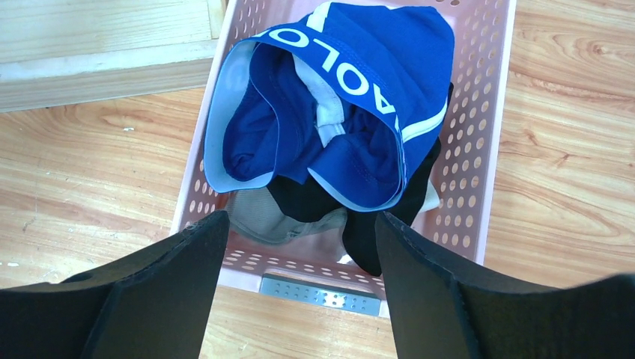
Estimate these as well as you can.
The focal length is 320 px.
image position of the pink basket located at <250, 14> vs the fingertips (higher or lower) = higher
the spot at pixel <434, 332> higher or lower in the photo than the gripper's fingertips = lower
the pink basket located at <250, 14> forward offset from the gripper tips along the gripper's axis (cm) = 19
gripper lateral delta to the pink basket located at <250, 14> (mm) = left by 48
